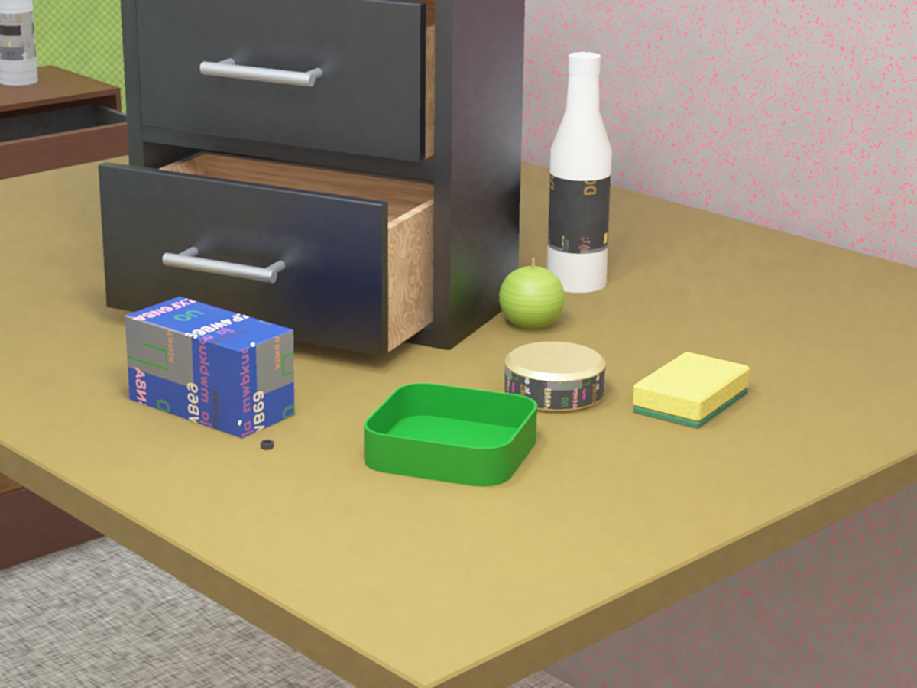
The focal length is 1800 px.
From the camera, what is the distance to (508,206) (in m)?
1.703

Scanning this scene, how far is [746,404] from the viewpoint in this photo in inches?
59.69

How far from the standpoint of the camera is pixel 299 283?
5.161ft

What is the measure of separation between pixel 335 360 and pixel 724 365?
0.344 meters

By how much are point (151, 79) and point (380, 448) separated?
0.486 metres

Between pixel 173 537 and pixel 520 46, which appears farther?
pixel 520 46

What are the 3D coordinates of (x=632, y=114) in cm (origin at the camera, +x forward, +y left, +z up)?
(213.4, -20.6, 27.3)

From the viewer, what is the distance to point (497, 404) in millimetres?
1454

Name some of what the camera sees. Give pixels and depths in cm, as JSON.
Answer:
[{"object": "can", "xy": [555, 375], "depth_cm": 148.1}, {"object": "box", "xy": [211, 366], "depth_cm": 143.4}]

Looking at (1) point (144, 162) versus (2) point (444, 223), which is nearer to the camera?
(2) point (444, 223)

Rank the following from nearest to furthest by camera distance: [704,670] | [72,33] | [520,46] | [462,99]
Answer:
[462,99], [520,46], [704,670], [72,33]

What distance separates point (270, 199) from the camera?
5.113ft

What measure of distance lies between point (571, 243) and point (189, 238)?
15.23 inches

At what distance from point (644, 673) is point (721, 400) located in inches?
36.80

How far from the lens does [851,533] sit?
6.691 feet

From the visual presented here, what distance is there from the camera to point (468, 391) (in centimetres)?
145.8

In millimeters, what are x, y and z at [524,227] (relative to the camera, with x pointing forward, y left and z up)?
(1994, -73, 129)

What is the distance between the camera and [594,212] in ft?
5.776
